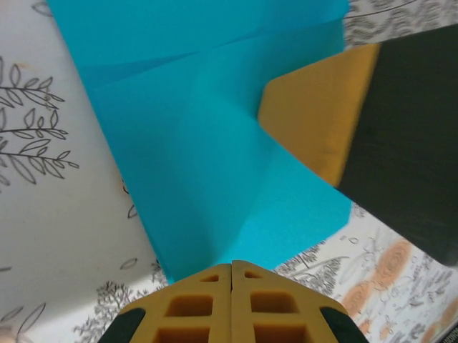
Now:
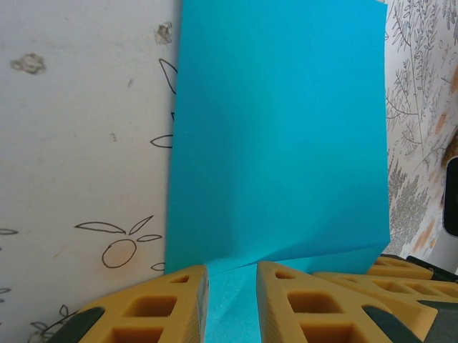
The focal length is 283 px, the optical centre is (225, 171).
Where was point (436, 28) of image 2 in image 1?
out of view
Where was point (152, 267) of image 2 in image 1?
[34, 7]
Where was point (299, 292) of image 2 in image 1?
on the gripper
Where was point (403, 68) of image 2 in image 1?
out of view
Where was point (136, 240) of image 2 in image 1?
moved
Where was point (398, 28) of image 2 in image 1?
out of view
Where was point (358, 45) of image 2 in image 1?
out of view
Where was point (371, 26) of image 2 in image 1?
out of view
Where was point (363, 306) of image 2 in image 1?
on the gripper
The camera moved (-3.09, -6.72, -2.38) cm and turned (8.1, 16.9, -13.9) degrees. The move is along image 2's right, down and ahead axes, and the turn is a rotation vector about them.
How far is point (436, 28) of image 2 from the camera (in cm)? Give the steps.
In image 1: out of view, so can't triangulate
Depth ≈ 16.4 cm
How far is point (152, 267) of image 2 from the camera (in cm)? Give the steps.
In image 1: (34, 7)
Lens distortion: small
With the camera's turn undone = (34, 7) rotated by (-8.1, -16.9, 13.9) degrees = (-38, -34)
Shift in y = -34 - 267 = -301 px
Pixels from centre = -34 - 171 = -205 px
Depth = (focal length * move down - pixels from centre * move ahead) / shift = (283 * (-6.72) - (-205) * (-2.38)) / (-301) = (-1901.76 - 487.9) / (-301) = -2389.66 / (-301) = 7.9 cm
